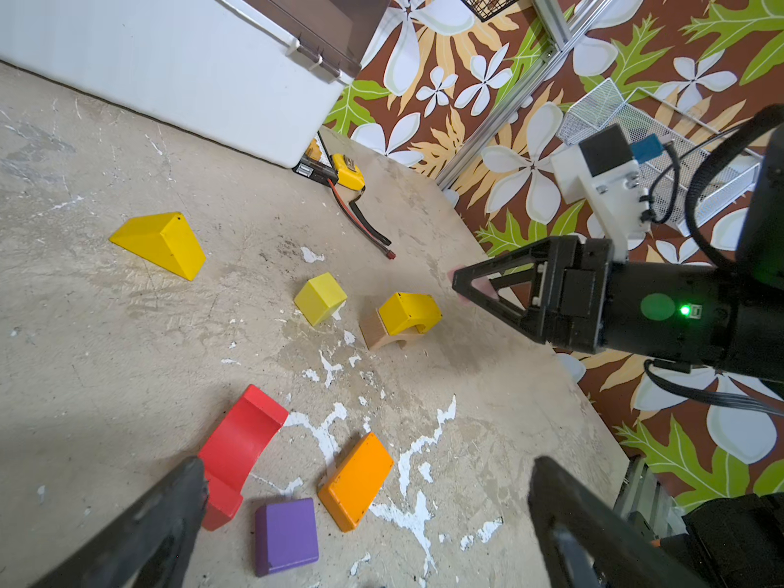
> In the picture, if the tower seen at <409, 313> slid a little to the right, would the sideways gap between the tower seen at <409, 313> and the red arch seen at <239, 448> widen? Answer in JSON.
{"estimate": "yes"}
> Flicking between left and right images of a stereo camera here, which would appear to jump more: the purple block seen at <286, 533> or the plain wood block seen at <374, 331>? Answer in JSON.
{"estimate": "the purple block"}
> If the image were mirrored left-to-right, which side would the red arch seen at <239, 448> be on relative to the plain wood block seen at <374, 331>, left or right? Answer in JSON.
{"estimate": "right"}
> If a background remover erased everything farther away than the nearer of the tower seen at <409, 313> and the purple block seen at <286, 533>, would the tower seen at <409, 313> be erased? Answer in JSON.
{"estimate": "yes"}
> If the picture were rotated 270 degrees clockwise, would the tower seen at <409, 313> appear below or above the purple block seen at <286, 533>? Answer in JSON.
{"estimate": "above"}
